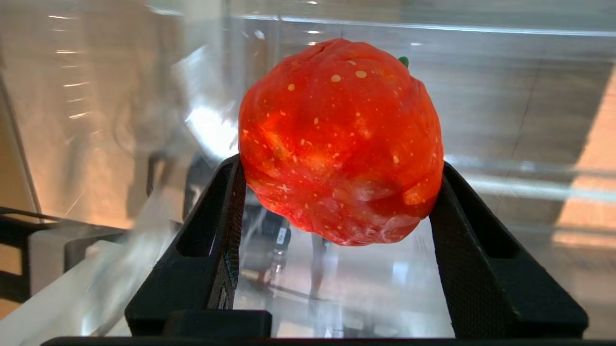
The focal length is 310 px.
Which sits closer to the camera, the spot at pixel (467,16) or the spot at pixel (25,236), in this frame?
a. the spot at pixel (25,236) b. the spot at pixel (467,16)
=> b
What's the range from the camera to the spot at pixel (68,240)?
a. 18.9 inches b. 9.9 inches c. 36.2 inches
=> a
In this picture, how far from the camera is the spot at pixel (555,21)?
a. 8.9 inches b. 16.0 inches
=> a
Find the depth of the spot at pixel (555,16).
a. 58.4 inches b. 31.1 inches c. 16.5 inches d. 8.8 inches
=> d
Please verify whether the lens is less than 20 inches from the spot at pixel (268,18).
a. No b. Yes
=> b
Give the 3D distance separating the spot at pixel (467,16) and the spot at pixel (555,16).
a. 2.4 inches b. 4.9 inches
=> a
Does the spot at pixel (96,253) sit beyond the 10 inches mark from the camera?
a. No b. Yes
=> b
How much distance lies between the spot at pixel (96,253) and the spot at pixel (68,240), point to point?
a. 2.3 inches b. 4.3 inches c. 1.2 inches d. 8.2 inches
=> a
